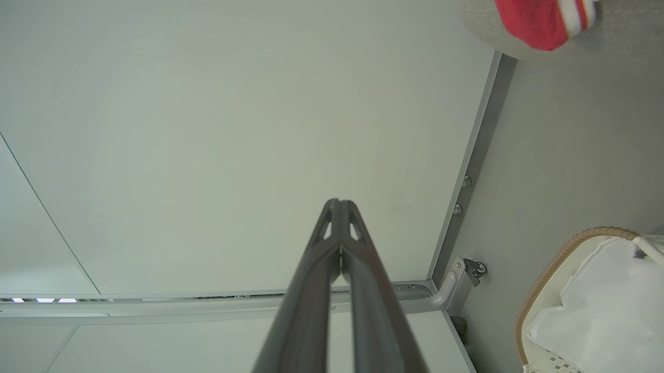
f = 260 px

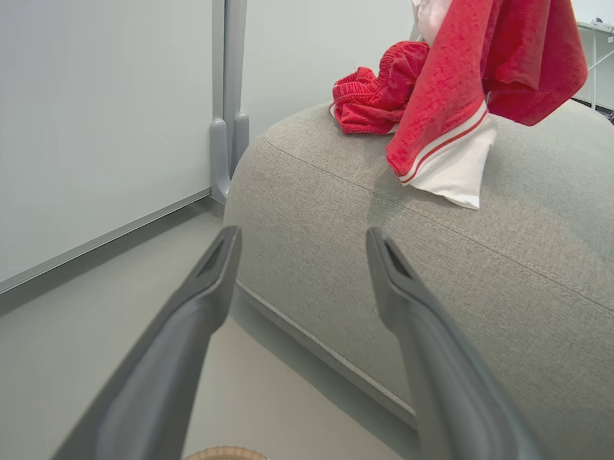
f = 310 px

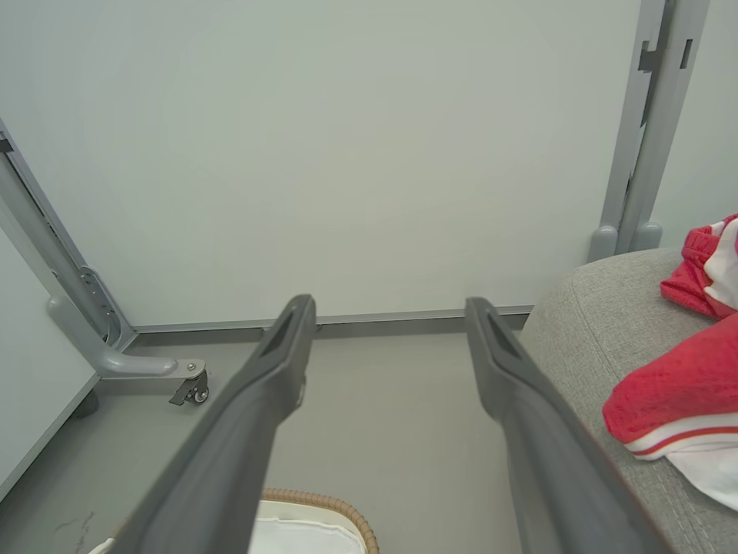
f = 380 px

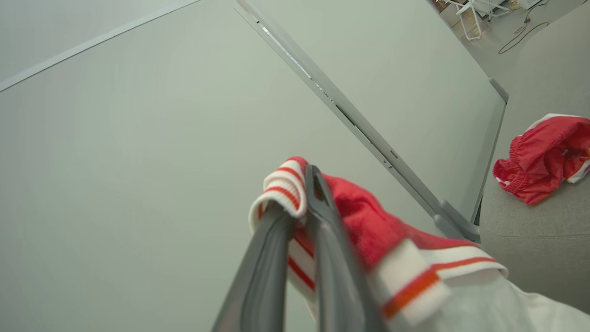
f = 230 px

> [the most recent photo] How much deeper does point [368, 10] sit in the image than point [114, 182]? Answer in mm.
511 millimetres
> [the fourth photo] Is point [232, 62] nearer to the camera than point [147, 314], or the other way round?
point [147, 314]
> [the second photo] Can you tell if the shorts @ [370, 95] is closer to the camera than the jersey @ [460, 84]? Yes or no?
no
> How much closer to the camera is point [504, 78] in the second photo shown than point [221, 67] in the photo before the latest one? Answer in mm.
246 millimetres
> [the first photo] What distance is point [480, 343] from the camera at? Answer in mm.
740 millimetres
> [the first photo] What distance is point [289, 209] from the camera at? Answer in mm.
730 millimetres
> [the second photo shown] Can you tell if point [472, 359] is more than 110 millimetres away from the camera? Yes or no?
no
